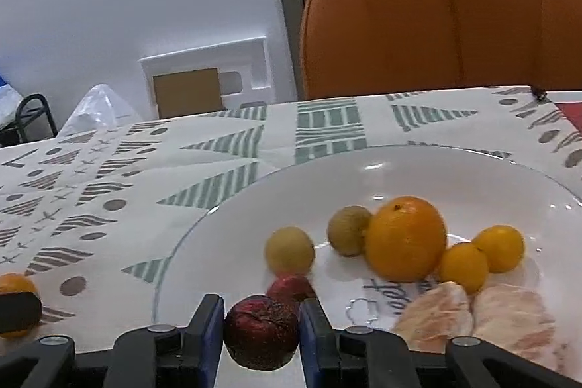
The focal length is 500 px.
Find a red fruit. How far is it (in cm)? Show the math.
Pixel: (259, 332)
Opposite edges: (260, 295), (260, 369)
Apparent size = 369 - 295 = 74 px
True size ~ 1.9 cm
Distance from the camera = focal length * true size / apparent size = 500 * 1.9 / 74 = 12.8 cm
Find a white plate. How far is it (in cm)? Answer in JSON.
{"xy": [573, 264], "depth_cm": 19.1}
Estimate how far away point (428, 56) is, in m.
0.668
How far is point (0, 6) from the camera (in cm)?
167.3
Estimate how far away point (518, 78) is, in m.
0.658
